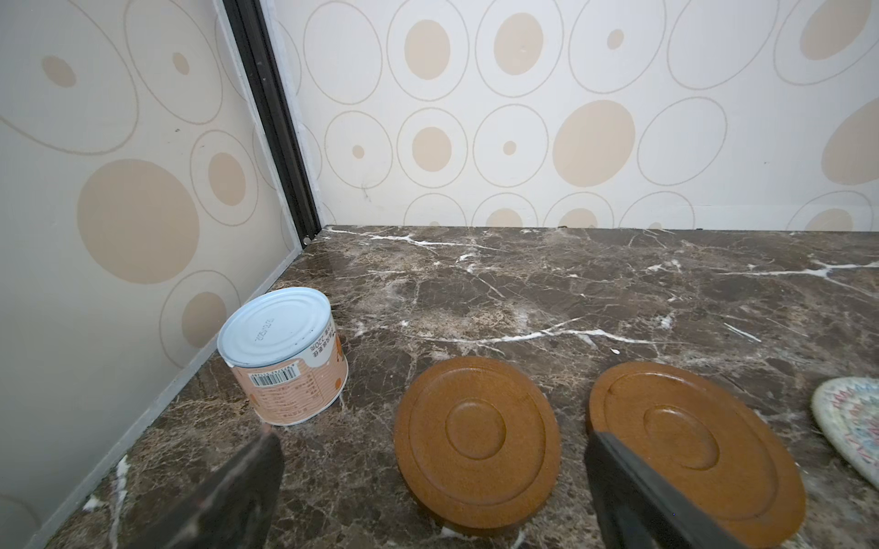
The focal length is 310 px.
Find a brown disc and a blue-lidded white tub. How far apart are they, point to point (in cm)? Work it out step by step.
Brown disc: at (477, 444), depth ≈ 20.0 cm
Blue-lidded white tub: at (279, 344), depth ≈ 20.5 cm
Gap in the image plane ≈ 14.4 cm
Depth gap = 20.5 - 20.0 = 0.5 cm
Distance = √(gap in the image plane² + depth gap²) = √(14.4² + 0.5²) = 14.4 cm
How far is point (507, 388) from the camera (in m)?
0.229
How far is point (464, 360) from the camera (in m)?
0.250
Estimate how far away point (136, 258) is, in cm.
27.7
